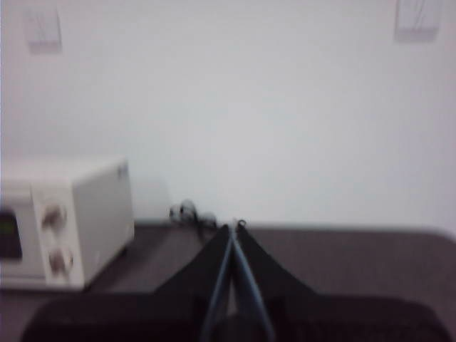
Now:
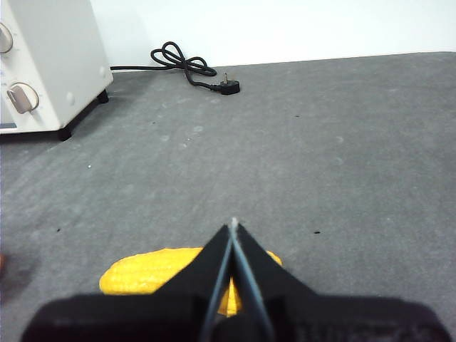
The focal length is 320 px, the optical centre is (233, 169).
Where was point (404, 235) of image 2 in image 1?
out of view
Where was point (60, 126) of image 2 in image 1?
[85, 284]
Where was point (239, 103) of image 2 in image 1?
hidden
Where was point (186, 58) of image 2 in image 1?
[199, 214]
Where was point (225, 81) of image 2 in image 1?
hidden
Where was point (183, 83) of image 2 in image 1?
[194, 238]
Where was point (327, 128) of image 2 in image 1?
hidden
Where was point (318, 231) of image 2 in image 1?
out of view
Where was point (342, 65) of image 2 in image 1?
[334, 230]
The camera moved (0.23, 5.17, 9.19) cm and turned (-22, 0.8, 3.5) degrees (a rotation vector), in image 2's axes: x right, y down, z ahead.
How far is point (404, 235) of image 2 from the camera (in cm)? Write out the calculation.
Same point in image 1: out of view, so can't triangulate
Depth ≈ 27.7 cm
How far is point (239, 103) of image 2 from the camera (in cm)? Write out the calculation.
Same point in image 1: hidden, so can't triangulate
Depth ≈ 54.7 cm
